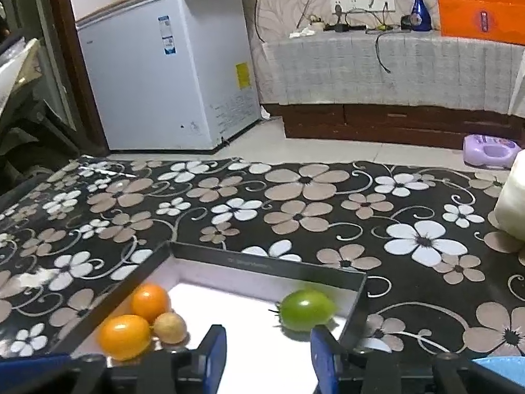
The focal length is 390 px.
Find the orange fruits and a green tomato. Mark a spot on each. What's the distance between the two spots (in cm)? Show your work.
Orange fruits: at (126, 335), depth ≈ 25.5 cm
Green tomato: at (307, 310), depth ≈ 25.3 cm
Gap across the image ≈ 12.7 cm
Depth gap = 25.5 - 25.3 = 0.2 cm
Distance = sqrt(gap across the image^2 + depth gap^2) = sqrt(12.7^2 + 0.2^2) = 12.7 cm
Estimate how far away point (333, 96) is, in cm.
167.9
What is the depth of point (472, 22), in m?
1.22
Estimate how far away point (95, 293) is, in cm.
34.7
